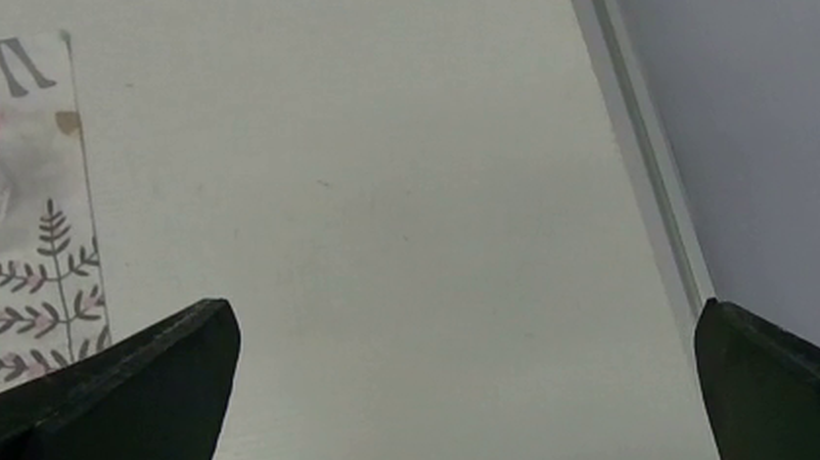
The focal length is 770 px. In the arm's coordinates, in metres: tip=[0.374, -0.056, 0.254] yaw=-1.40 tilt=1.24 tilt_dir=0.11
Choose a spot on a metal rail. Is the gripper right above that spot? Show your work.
Metal rail: pixel (635, 138)
Where the gripper would land: (371, 439)
Offset right in the image ≈ 0.158 m
Offset up in the image ≈ 0.187 m
Image right, in the arm's axes = (cos(yaw), sin(yaw)) = (cos(-1.40), sin(-1.40)) = (0.170, -0.985)
Image up, in the arm's axes = (-sin(yaw), cos(yaw)) = (0.985, 0.170)
Move = offset right · image right + offset up · image up = 0.158 · (0.170, -0.985) + 0.187 · (0.985, 0.170) = (0.211, -0.124) m
Target = tip + move = (0.374, -0.056) + (0.211, -0.124) = (0.585, -0.180) m
Distance to move = √(0.211² + (-0.124)²) = 0.245 m
Lined up (within 0.02 m)? 0.245 ≥ 0.02, so no
